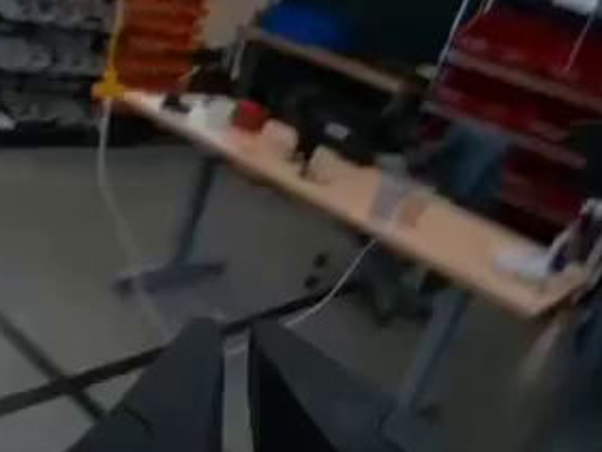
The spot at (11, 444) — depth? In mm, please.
1873 millimetres
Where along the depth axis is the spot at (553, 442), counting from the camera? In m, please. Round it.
3.12 metres
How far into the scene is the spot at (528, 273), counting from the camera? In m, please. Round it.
2.38 metres
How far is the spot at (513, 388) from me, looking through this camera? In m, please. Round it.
3.46 metres
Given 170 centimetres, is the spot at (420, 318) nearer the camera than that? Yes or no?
no
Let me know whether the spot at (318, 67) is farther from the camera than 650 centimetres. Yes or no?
no
